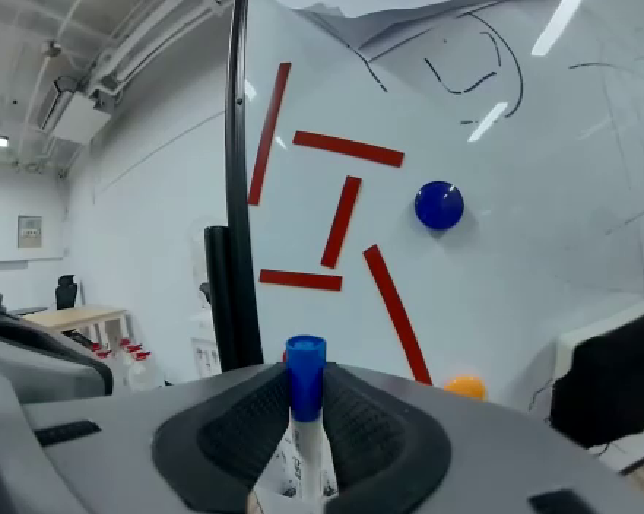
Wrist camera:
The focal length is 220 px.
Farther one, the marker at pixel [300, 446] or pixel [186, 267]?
Pixel [186, 267].
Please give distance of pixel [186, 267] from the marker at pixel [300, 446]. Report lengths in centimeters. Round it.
~159 centimeters.
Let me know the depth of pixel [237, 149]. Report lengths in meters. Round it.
~0.17 meters.
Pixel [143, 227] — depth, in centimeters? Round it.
~156 centimeters.
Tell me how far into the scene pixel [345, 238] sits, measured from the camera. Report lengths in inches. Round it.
~6 inches.
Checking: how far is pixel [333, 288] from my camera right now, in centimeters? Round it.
~15 centimeters.
